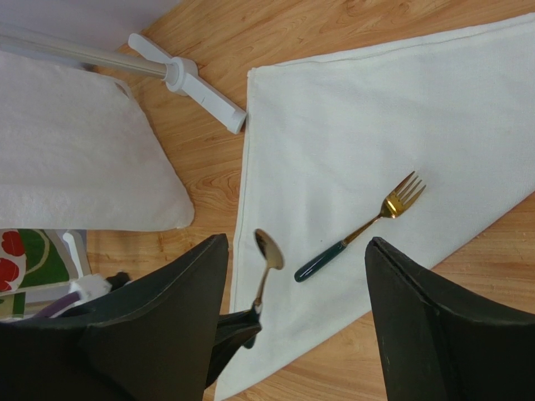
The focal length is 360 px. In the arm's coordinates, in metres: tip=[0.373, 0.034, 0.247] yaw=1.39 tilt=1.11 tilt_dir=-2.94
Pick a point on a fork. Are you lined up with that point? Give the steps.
Fork: at (360, 230)
Spot straight below the gripper: (451, 236)
Offset right in the image ≈ -0.091 m
Offset up in the image ≈ 0.007 m
Image right, in the arm's axes = (cos(yaw), sin(yaw)) = (cos(1.39), sin(1.39)) = (0.180, 0.984)
Image up, in the arm's axes = (-sin(yaw), cos(yaw)) = (-0.984, 0.180)
Move = offset right * image right + offset up * image up = -0.091 * (0.180, 0.984) + 0.007 * (-0.984, 0.180) = (-0.023, -0.088) m
New position = tip + move = (0.373, 0.034) + (-0.023, -0.088) = (0.350, -0.054) m
Distance to move = sqrt((-0.023)^2 + (-0.088)^2) = 0.091 m
Lined up (within 0.02 m)? 0.091 >= 0.02, so no
